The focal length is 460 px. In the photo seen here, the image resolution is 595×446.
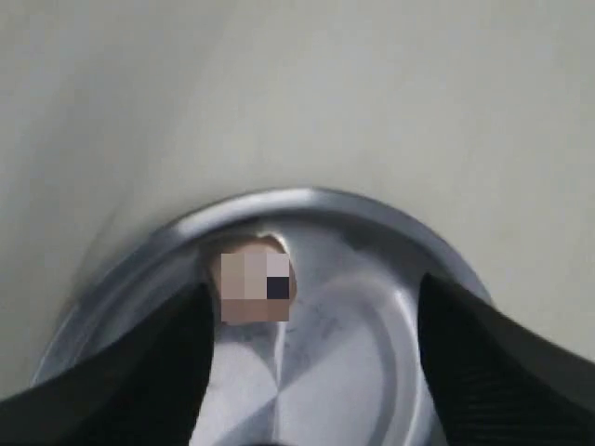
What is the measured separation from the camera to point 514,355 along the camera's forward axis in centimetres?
7.6

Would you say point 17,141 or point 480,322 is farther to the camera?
point 17,141

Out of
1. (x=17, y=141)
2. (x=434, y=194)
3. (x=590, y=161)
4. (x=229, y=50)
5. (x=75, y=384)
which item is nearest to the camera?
(x=75, y=384)

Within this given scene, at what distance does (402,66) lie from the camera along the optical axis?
23.7cm

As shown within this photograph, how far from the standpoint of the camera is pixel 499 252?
0.247m

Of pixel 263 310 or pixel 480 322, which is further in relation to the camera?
pixel 263 310

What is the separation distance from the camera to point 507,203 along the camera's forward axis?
0.823 ft

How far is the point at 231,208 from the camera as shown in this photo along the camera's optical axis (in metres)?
0.169

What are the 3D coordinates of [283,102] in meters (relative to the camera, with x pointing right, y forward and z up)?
(-0.006, 0.215, 0.048)

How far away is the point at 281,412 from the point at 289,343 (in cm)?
3.0

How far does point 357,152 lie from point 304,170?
29mm

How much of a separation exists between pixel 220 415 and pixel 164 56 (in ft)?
0.514

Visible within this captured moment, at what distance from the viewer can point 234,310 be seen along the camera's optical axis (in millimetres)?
180

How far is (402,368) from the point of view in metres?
0.221

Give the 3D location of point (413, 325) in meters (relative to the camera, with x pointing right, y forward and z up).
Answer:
(0.056, 0.220, -0.058)

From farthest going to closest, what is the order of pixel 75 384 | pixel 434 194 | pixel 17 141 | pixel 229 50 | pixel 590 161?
pixel 590 161, pixel 434 194, pixel 229 50, pixel 17 141, pixel 75 384

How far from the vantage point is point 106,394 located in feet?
0.219

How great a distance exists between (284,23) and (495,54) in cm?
12.2

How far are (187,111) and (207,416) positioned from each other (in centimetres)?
13.1

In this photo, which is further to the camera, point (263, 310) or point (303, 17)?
point (303, 17)

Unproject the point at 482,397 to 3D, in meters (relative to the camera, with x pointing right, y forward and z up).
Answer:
(0.033, 0.083, -0.035)

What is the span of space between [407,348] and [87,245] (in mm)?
151

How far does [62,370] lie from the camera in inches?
5.99
